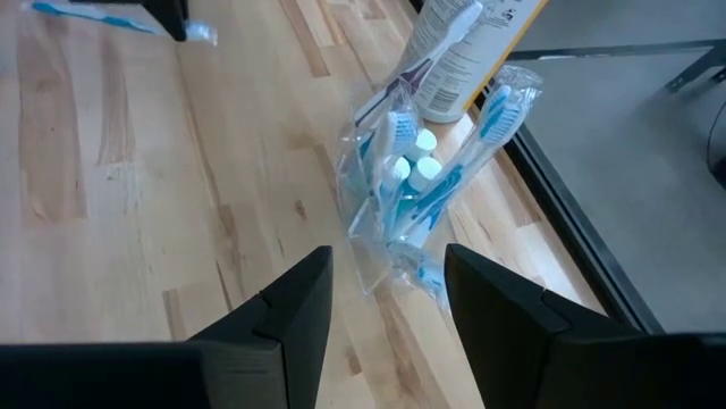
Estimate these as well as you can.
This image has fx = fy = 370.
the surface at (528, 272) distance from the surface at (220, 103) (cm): 36.9
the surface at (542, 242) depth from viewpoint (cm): 41.2
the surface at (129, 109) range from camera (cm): 35.6
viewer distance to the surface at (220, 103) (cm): 38.8
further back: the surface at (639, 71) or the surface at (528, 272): surface at (639, 71)
